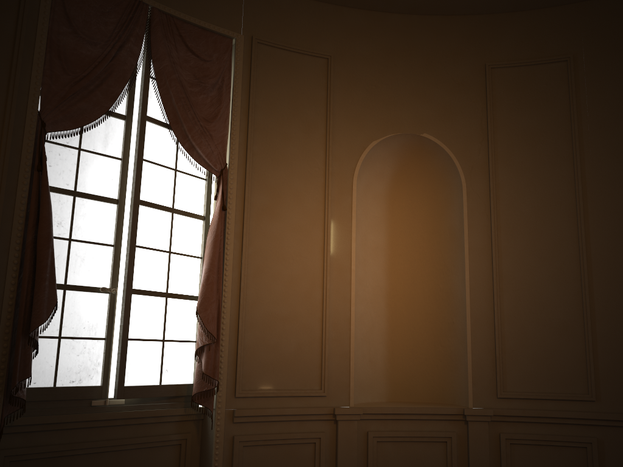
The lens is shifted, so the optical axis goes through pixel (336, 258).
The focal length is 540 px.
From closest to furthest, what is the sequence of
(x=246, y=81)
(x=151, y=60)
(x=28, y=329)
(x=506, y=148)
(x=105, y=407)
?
(x=28, y=329), (x=105, y=407), (x=151, y=60), (x=246, y=81), (x=506, y=148)

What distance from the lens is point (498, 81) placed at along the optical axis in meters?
4.64

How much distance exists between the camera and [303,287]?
4.17 metres

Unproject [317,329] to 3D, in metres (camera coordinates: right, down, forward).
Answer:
(-0.15, 0.55, 4.15)

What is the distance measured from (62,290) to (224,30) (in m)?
2.29

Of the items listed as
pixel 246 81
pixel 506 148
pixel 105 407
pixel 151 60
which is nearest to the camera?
pixel 105 407

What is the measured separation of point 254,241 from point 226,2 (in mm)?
1919

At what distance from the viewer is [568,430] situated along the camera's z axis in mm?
4053

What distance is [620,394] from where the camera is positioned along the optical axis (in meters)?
3.98

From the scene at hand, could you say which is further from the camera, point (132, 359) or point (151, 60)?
point (151, 60)

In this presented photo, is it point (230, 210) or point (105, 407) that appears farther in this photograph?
point (230, 210)

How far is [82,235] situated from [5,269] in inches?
24.6

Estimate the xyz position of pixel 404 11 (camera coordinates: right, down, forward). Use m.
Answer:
(0.60, -2.17, 4.75)

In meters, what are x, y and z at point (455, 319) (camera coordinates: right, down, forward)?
(0.99, 0.51, 4.51)

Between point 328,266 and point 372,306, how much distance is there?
2.21 ft

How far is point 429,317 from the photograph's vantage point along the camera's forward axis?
4.71 m

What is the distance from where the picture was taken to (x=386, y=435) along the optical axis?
13.5ft

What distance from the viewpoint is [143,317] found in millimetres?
3679

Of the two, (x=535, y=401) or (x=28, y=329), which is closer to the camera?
(x=28, y=329)

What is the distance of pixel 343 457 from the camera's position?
400 cm

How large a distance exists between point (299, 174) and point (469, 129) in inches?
59.8

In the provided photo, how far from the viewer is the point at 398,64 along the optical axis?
4.69 meters

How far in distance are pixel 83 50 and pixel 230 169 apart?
122cm
